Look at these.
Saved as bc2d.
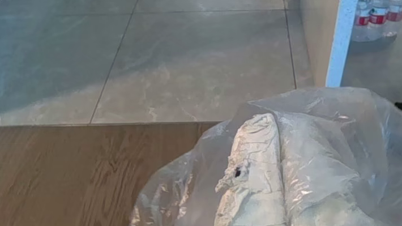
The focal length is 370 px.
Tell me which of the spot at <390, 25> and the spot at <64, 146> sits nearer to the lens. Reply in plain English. Measured from the camera, the closer of the spot at <390, 25> and the spot at <64, 146> is the spot at <64, 146>.
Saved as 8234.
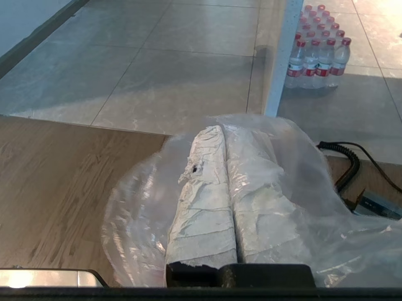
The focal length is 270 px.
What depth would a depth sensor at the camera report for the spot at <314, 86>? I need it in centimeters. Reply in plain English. The camera is separated from the spot at <314, 86> by 119.6 centimeters.
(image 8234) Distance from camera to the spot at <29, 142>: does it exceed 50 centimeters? Yes
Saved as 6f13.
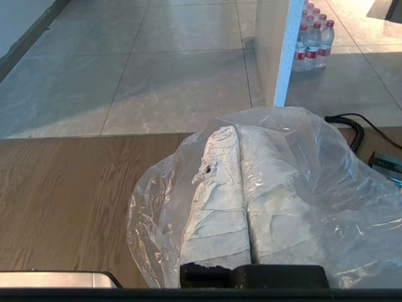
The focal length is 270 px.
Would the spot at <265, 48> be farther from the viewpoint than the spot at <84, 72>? No
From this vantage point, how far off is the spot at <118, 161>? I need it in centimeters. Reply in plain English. Along the camera's viewing axis, the spot at <118, 161> is 97.7 centimeters out.
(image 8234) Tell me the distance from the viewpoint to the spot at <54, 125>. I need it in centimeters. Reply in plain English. The distance between the lens and the spot at <54, 125> is 108.1 centimeters.
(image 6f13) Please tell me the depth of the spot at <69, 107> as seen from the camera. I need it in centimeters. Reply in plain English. The spot at <69, 107> has a depth from the camera of 119.3 centimeters.
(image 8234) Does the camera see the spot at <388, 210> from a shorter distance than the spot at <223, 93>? Yes
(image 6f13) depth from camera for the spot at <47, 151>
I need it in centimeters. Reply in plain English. From the look of it, the spot at <47, 151> is 103.3 centimeters from the camera.
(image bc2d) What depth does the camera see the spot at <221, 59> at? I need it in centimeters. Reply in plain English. Along the camera's viewing axis, the spot at <221, 59> is 125.5 centimeters out.
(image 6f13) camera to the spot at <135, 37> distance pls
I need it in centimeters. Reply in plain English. The spot at <135, 37> appears at a camera distance of 158.0 centimeters.
